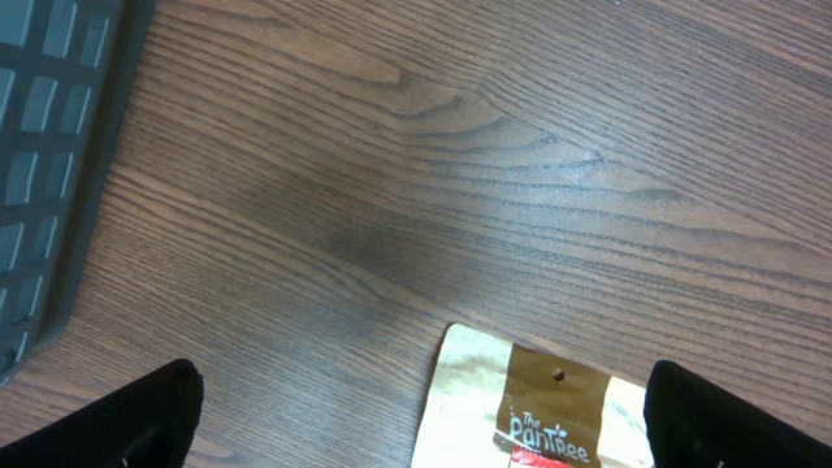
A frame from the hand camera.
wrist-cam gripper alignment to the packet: 6.9 centimetres to the right, then 14.2 centimetres down
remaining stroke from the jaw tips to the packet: 11.8 centimetres
